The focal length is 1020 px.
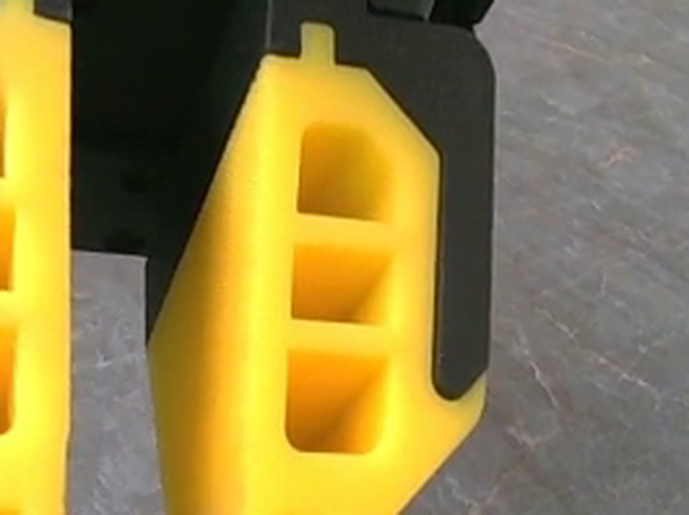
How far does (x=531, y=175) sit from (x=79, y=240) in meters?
0.359

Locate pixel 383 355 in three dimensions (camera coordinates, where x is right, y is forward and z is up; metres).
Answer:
(0.004, 0.103, -0.010)

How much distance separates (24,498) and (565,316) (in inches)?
13.10

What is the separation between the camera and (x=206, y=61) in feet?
0.432

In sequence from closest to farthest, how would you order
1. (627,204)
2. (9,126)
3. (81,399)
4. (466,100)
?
(9,126) → (466,100) → (81,399) → (627,204)

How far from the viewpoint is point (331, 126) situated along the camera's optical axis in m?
0.108

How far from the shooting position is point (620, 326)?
0.396m

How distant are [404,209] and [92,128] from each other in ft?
0.174

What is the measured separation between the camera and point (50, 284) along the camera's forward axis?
0.298ft

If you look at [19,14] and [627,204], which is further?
[627,204]

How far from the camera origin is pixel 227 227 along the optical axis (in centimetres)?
10.9

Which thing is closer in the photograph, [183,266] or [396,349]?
[396,349]

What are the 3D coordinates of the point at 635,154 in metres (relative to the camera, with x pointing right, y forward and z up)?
(0.133, 0.509, 0.046)

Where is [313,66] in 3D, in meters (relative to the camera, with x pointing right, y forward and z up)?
(-0.004, 0.109, 0.019)

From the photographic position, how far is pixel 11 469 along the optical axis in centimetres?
8.5

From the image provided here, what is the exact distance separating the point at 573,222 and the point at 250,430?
0.377m

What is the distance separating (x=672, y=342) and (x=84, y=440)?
0.215m

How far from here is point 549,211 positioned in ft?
1.516

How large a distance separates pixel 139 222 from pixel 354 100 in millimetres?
54

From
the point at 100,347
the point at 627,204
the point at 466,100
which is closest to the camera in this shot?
the point at 466,100

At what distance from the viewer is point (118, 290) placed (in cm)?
39.5

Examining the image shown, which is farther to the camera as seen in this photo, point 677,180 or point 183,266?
point 677,180

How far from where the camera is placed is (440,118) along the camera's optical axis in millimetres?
113
